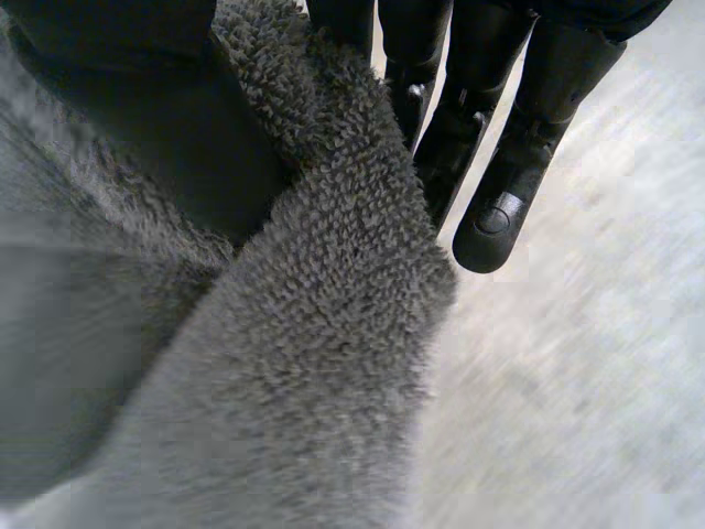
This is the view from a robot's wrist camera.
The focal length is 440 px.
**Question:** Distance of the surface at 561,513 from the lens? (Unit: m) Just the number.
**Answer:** 0.486

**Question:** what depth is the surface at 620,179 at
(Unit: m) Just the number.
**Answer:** 0.663

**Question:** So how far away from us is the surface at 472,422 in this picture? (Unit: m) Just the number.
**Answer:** 0.524

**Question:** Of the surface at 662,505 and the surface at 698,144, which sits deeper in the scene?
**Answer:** surface at 698,144

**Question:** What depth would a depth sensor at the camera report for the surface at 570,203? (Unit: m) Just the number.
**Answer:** 0.646

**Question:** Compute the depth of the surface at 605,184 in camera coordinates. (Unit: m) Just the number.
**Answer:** 0.659

